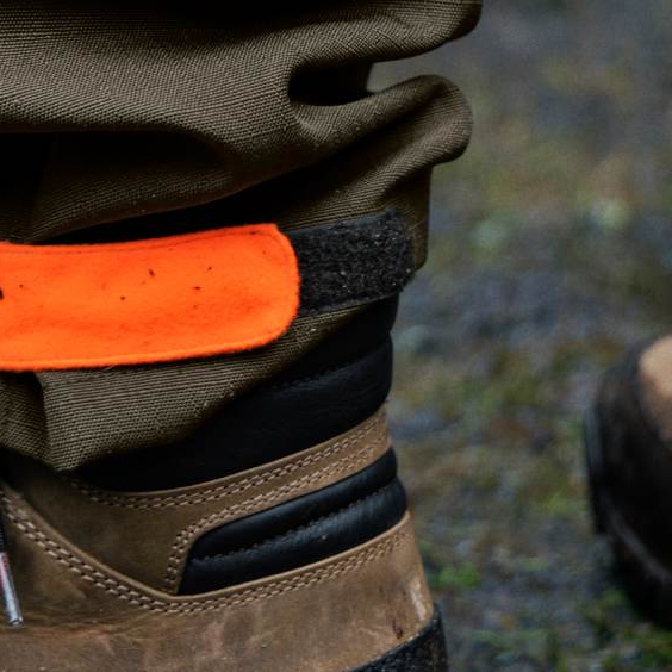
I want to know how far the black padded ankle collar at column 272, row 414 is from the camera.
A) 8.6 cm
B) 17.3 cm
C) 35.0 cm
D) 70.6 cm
D
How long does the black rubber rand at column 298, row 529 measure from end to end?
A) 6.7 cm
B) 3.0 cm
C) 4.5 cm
A
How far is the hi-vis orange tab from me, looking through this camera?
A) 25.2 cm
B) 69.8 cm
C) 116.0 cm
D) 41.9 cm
B
